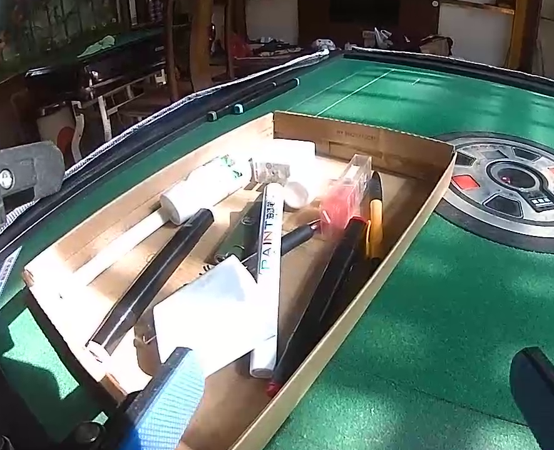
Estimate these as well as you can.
- straight-line distance the white paint marker at pixel 269,268 to the white card at pixel 216,312: 52 millimeters
- depth to the white paint marker at pixel 269,268: 228 millimeters
- depth reading for the white tube at pixel 200,190: 306 millimeters
- depth order the surface at 82,178 vs the surface at 225,327 - farther: the surface at 82,178
- the white card at pixel 216,312 camera range: 187 millimeters
- distance from camera to the surface at 67,305: 253 millimeters
